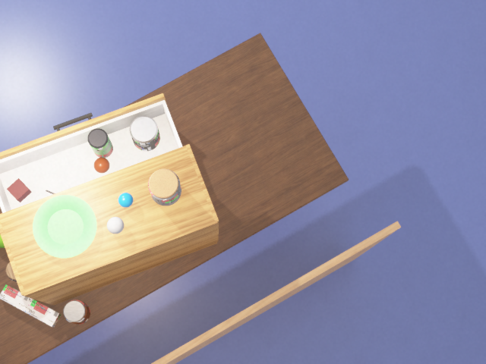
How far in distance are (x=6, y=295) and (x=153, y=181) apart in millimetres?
740

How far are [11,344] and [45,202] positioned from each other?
1.995ft

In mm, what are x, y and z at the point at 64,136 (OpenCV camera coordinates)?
(-463, -119, 2537)

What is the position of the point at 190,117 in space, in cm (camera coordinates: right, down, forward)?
(-15.9, -19.6, 298.5)

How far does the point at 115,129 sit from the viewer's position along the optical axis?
2627mm

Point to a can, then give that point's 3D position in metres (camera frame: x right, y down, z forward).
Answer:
[144, 133], at (-0.256, -0.128, 2.543)

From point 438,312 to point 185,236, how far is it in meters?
1.449

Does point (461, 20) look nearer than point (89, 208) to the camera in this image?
No

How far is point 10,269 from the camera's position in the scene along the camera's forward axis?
2747 mm

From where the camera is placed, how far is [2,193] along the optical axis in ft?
8.404

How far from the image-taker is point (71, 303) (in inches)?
109.01

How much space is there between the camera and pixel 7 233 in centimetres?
245.2

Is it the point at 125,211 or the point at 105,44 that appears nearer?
the point at 125,211

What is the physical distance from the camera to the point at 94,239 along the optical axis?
245.6 cm

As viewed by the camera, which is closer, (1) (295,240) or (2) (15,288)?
(2) (15,288)

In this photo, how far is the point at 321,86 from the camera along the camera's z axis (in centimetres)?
373.8

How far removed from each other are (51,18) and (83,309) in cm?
142.8

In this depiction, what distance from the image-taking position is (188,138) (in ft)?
9.756
